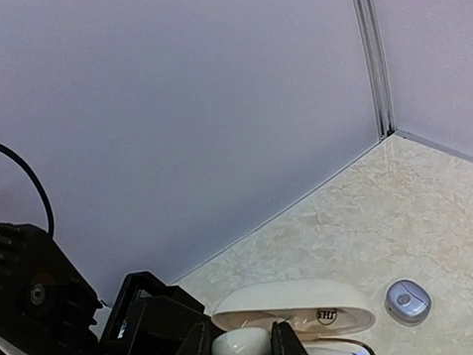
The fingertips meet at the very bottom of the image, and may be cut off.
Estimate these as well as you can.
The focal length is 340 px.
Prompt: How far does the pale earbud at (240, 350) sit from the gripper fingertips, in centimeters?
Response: approx 1.5cm

